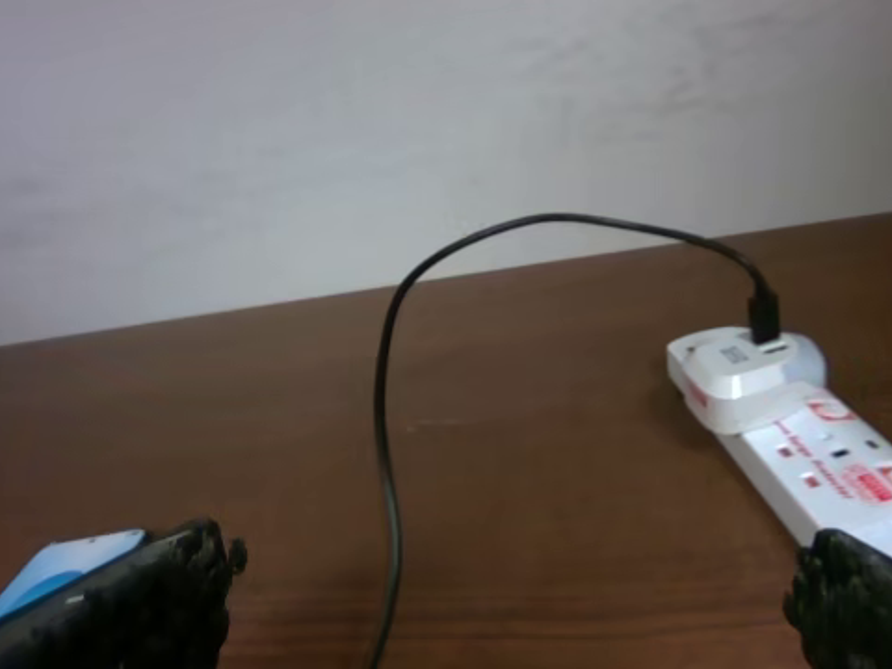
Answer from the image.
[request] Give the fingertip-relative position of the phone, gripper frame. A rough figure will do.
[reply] Left 11 inches, then down 8 inches, then forward 7 inches
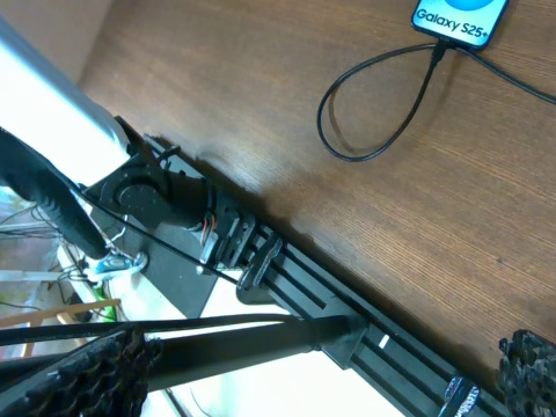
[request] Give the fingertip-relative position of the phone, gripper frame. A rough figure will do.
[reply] Right 5 inches, then up 3 inches, then forward 12 inches
